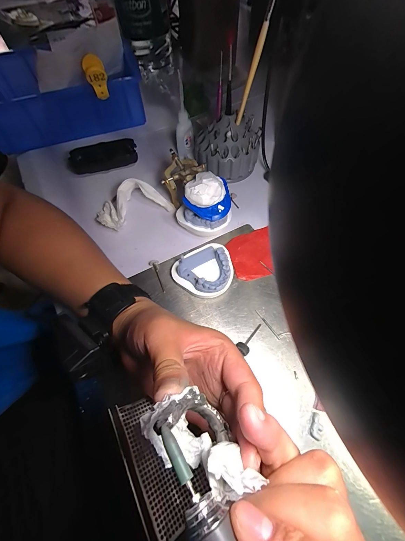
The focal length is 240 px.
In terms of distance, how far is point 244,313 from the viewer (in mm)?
305

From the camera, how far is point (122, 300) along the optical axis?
23.9cm

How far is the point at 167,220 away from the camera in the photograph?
1.262ft

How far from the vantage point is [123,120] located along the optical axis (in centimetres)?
48.2

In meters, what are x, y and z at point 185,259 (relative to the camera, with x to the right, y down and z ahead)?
(-0.022, -0.014, 0.321)

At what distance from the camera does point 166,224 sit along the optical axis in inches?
15.05

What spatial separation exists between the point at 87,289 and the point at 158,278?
0.319ft

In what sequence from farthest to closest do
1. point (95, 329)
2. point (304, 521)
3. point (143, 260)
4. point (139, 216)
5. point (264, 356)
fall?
1. point (139, 216)
2. point (143, 260)
3. point (264, 356)
4. point (95, 329)
5. point (304, 521)

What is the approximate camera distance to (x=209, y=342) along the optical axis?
19.3 cm

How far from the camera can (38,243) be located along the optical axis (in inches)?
10.43

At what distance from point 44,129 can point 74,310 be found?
0.385 m

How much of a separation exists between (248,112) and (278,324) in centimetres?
39.6

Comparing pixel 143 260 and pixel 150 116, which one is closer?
pixel 143 260

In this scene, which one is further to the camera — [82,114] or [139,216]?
[82,114]

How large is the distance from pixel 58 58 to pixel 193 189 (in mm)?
315

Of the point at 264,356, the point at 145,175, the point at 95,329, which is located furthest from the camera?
the point at 145,175

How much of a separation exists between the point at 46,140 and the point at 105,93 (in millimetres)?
145

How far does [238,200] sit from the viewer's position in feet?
1.878

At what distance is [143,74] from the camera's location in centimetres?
57.1

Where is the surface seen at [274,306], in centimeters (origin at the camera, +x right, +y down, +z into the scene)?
(9.1, 4.5, 30.7)

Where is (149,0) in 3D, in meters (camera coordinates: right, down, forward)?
(-0.098, -0.506, 0.460)

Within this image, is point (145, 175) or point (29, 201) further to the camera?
point (145, 175)

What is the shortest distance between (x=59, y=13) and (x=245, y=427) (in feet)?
4.234
